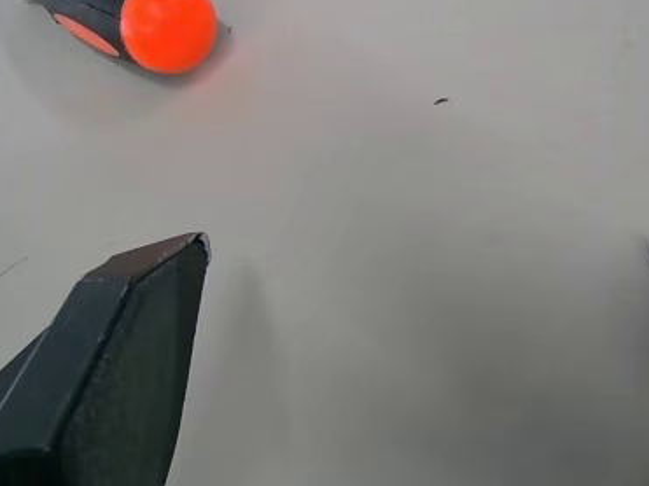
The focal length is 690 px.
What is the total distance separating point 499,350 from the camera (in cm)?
10.4

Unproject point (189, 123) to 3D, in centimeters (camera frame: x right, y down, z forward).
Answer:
(-2.9, -2.7, 15.4)

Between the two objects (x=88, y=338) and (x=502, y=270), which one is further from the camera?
(x=502, y=270)

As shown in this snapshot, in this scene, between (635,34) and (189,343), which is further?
(635,34)

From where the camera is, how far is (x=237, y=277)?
0.125 meters

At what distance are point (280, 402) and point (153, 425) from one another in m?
0.031

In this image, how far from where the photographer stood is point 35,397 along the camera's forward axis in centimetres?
6.4

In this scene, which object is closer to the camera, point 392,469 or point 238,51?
point 392,469

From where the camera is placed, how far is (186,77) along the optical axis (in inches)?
6.40

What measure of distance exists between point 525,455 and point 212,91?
0.339ft

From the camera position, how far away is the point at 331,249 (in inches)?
4.77

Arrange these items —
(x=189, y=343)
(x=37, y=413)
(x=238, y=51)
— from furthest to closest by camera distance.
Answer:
(x=238, y=51) → (x=189, y=343) → (x=37, y=413)

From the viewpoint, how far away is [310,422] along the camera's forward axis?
106mm

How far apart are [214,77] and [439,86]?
54mm

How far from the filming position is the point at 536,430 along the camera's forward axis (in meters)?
0.097

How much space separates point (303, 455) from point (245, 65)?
91 millimetres

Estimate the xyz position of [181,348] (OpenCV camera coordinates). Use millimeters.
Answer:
(-18, 14, 92)

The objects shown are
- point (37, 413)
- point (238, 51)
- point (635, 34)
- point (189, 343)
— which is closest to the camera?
point (37, 413)

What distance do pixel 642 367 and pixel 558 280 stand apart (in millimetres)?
18

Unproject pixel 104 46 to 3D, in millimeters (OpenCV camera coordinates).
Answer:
(-50, -45, 160)

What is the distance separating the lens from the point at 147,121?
15.9cm

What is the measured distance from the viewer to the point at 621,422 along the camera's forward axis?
0.095 metres

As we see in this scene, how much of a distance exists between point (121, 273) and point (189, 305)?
1.7 centimetres
